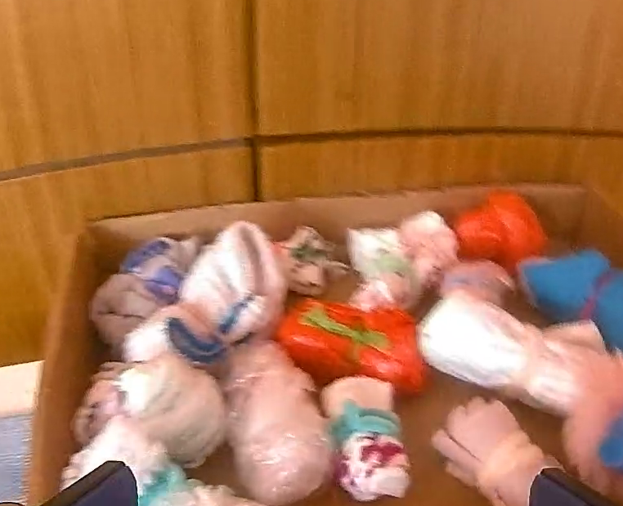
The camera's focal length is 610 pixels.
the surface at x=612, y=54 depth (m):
0.31
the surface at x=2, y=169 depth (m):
0.29
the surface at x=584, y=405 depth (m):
0.23
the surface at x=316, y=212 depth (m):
0.34
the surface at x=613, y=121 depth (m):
0.34
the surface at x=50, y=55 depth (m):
0.27
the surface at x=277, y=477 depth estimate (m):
0.22
